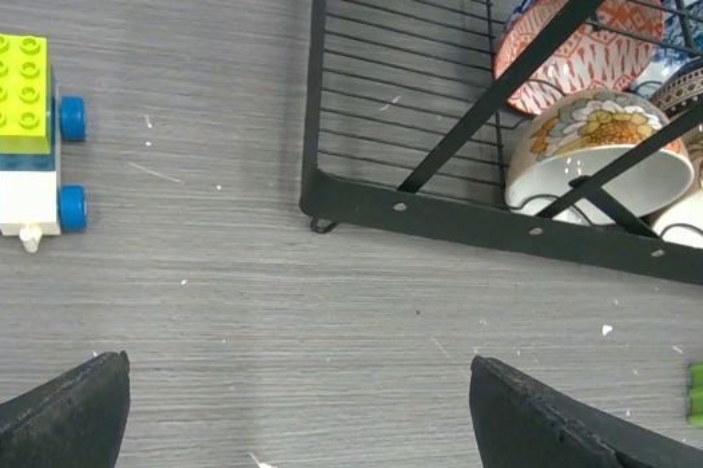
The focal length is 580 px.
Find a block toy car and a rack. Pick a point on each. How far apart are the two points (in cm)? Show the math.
Block toy car: at (26, 206), depth ≈ 32.7 cm
Rack: at (412, 129), depth ≈ 43.6 cm
Difference across the image ≈ 25.1 cm
Depth difference = 43.6 - 32.7 = 10.9 cm
Distance = √(difference across the image² + depth difference²) = √(25.1² + 10.9²) = 27.4 cm
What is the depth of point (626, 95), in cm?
35.9
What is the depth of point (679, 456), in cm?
8.3
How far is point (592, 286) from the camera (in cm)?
44.7
